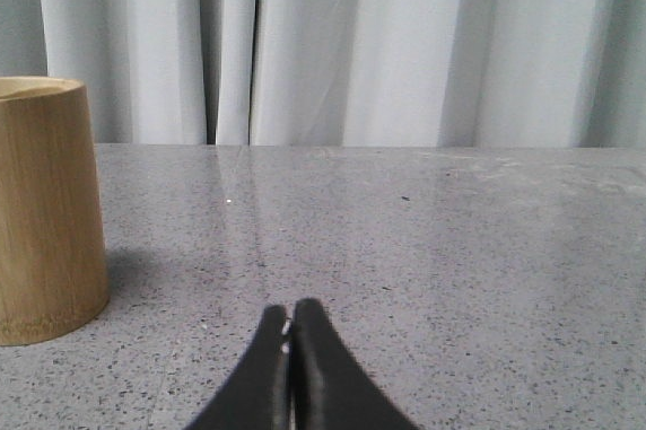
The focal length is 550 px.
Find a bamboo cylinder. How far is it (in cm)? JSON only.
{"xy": [15, 191], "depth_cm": 26.2}
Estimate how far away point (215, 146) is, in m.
0.678
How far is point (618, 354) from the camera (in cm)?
28.9
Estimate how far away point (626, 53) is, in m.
0.680
